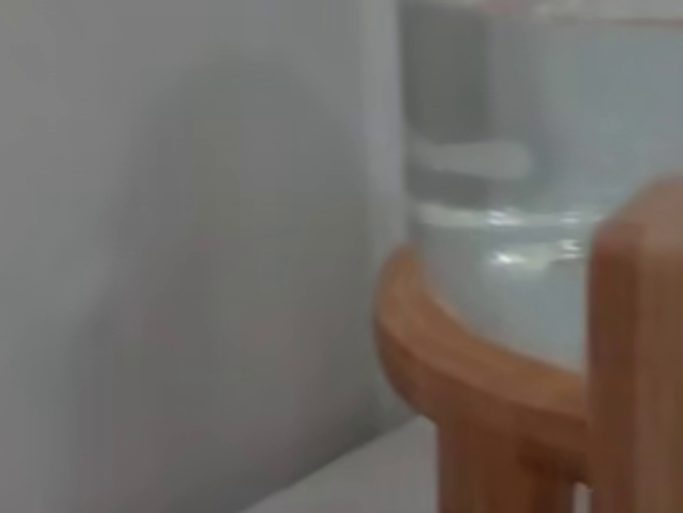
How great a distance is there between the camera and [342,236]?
43.3 centimetres

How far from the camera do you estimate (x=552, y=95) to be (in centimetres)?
22.9

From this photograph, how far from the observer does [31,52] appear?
34.0cm

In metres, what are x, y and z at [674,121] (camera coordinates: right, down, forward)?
(0.050, -0.020, 0.222)

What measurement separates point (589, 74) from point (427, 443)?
234 mm

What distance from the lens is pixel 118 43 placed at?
0.358 metres

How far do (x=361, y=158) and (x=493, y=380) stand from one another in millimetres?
197

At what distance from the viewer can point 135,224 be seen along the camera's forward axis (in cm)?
37.3

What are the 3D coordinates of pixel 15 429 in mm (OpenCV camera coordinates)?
(-82, 44, 358)

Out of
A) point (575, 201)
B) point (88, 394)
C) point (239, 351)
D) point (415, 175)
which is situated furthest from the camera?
point (239, 351)

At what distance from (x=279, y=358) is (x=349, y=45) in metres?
0.094

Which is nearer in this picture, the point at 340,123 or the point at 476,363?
the point at 476,363

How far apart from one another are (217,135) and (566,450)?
0.185 metres

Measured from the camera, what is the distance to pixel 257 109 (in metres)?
0.397

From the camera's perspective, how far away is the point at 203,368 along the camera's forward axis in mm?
401

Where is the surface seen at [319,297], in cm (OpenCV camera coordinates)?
(-0.7, 1.2, 43.1)

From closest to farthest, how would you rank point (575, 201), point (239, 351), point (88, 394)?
point (575, 201)
point (88, 394)
point (239, 351)

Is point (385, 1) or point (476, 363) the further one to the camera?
point (385, 1)

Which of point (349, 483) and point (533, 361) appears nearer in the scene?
point (533, 361)

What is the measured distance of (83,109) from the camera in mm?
354

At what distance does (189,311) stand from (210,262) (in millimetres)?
15

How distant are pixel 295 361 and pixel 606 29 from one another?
22.2 cm

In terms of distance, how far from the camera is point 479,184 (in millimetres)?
244
